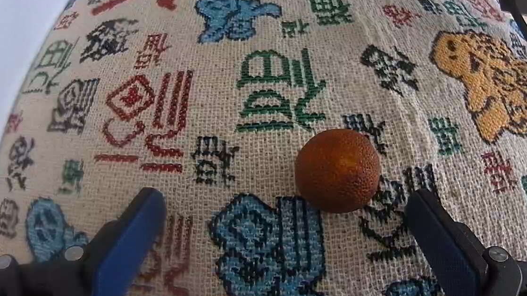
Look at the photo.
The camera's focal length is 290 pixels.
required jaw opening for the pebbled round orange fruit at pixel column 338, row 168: 1.2 inches.
